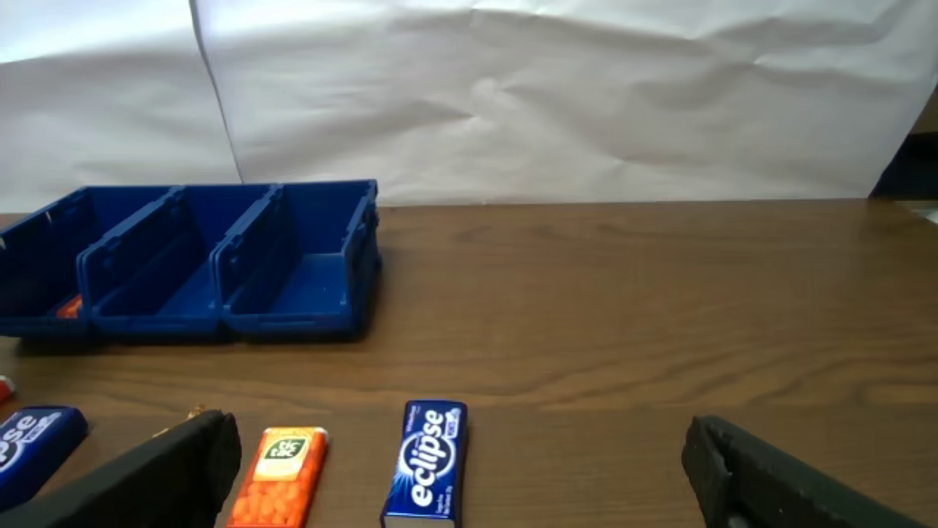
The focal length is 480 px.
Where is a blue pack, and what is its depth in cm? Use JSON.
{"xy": [421, 503], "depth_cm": 24.4}
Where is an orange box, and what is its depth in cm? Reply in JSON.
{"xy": [274, 496], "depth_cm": 25.1}
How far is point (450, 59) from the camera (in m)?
0.52
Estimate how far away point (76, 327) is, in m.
0.37
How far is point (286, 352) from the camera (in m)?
0.38
